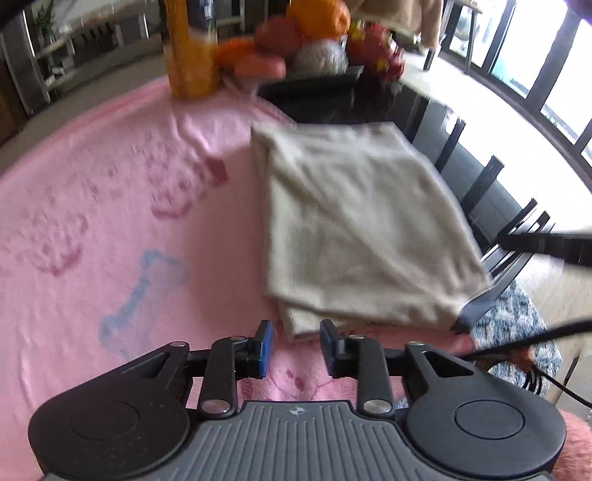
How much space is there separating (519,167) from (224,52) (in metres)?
1.44

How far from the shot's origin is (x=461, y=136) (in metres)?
0.40

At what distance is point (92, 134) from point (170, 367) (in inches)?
18.99

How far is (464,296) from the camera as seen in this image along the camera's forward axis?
213 millimetres

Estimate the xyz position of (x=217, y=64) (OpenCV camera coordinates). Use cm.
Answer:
(-13.3, -32.5, 35.6)

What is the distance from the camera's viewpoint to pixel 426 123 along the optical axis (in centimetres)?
40.0

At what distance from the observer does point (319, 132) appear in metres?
0.32

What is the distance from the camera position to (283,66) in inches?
14.01

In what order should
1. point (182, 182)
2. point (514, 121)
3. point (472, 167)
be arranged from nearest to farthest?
point (182, 182), point (472, 167), point (514, 121)

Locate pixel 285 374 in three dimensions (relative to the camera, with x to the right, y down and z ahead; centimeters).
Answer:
(-0.9, 8.5, 19.5)

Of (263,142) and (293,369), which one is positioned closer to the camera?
(293,369)

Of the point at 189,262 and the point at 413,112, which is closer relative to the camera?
the point at 189,262

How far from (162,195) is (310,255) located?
0.18 m

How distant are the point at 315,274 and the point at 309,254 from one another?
1.8 centimetres

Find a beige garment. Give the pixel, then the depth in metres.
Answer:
(355, 229), 0.234 metres

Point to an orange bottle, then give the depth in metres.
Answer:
(190,48), 0.297 metres

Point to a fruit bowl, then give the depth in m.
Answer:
[308, 84], 0.389 m

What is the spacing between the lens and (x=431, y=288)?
0.706 ft

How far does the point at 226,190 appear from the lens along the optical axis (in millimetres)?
283

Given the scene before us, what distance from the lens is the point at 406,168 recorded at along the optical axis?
10.86 inches
